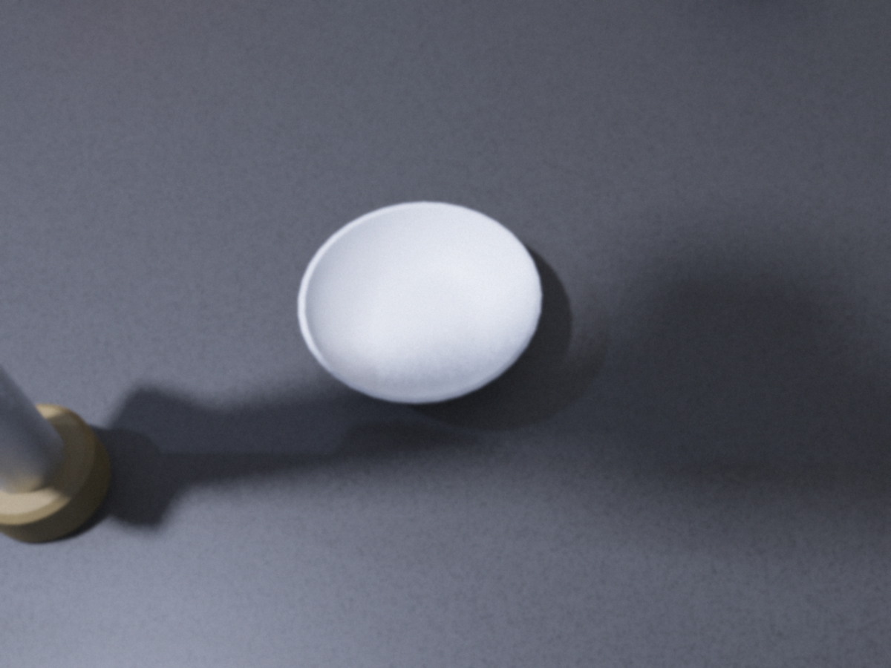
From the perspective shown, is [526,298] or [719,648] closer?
[719,648]

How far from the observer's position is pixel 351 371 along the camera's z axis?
0.582m

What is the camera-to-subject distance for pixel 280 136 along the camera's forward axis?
2.343ft

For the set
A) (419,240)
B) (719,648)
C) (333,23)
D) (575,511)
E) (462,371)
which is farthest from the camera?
(333,23)

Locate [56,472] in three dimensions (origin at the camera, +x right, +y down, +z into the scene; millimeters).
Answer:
(-213, 76, 535)

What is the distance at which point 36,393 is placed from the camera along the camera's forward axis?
60.5 centimetres

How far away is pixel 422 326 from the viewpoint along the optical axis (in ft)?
2.015

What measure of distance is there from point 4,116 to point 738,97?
0.546 m

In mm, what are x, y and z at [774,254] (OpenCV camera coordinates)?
(214, -52, 637)

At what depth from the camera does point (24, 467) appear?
0.511 metres

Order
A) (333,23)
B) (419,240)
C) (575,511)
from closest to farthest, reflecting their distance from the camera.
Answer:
(575,511)
(419,240)
(333,23)

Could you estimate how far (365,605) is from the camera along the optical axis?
52.4cm

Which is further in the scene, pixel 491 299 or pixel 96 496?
pixel 491 299

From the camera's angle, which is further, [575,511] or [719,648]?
[575,511]

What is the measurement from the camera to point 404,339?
609 mm

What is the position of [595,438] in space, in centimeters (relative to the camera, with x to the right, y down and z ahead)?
(8.8, 6.1, 57.1)

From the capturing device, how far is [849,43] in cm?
74.0

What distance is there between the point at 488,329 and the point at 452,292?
37 millimetres

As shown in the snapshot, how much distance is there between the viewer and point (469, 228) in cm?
62.5

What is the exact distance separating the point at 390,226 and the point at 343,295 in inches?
2.16

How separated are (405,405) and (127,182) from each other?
0.274 m

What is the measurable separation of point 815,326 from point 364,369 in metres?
0.280

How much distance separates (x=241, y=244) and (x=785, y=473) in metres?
0.374
